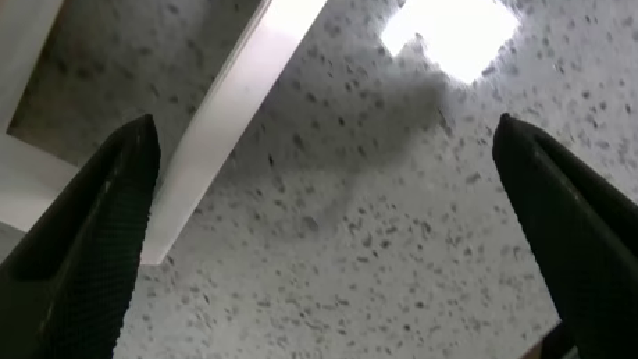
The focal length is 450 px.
depth check: point x=491, y=164 vs the white handle at pixel x=259, y=57, which is farther
Format: JSON -> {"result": "point x=491, y=164"}
Between the white handle at pixel x=259, y=57 and the grey counter at pixel x=439, y=224, what's the distance, in mm? Format: JSON -> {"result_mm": 96}
Please give distance of point x=295, y=22 from point x=624, y=112. I need it in mm. Format: JSON -> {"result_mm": 121}
Where along the depth axis is the grey counter at pixel x=439, y=224, counting from the camera, in mm? Format: JSON -> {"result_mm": 170}
Are the camera and point x=419, y=174 separated by more than 70 mm? Format: JSON -> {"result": true}
How far back from the lens is point x=128, y=100, in mm? Format: JSON -> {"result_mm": 136}
I need to know which is nearer the camera, point x=624, y=112 or point x=132, y=233. Format: JSON -> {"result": "point x=132, y=233"}
What's the distance to point x=21, y=248 from the camera position, in mm? Format: JSON -> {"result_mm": 75}
